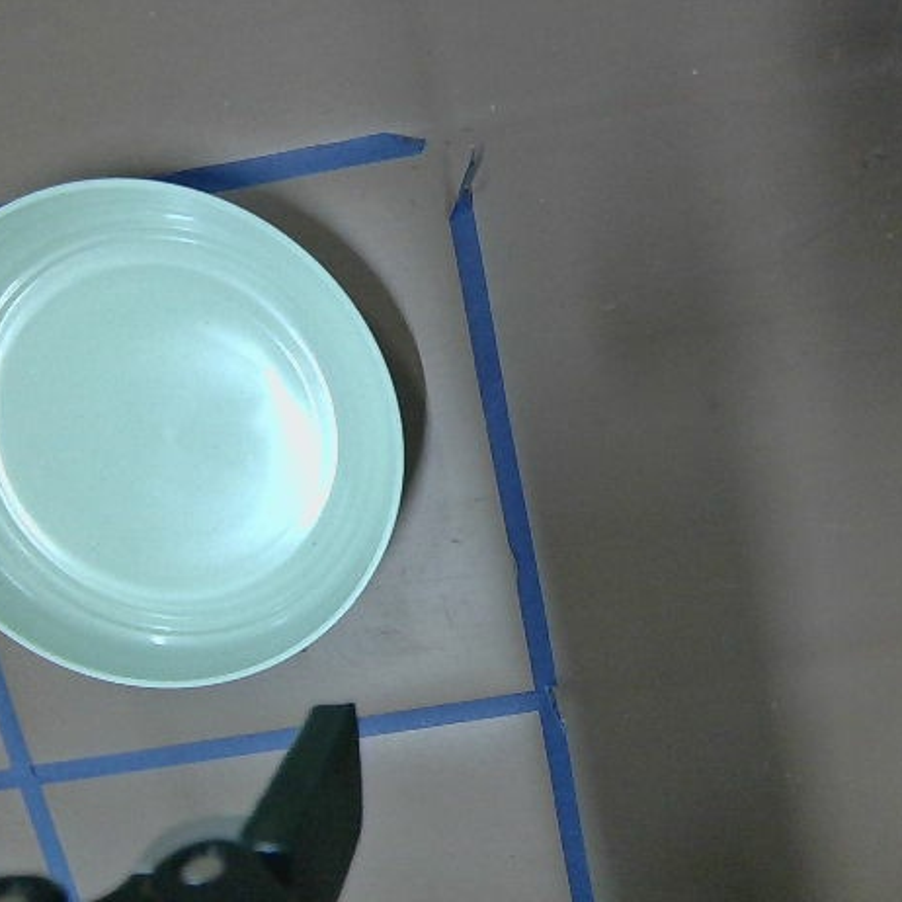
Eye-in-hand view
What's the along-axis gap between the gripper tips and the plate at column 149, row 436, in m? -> 0.207 m
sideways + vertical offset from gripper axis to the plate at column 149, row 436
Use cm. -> 17.2 cm left, then 3.4 cm up
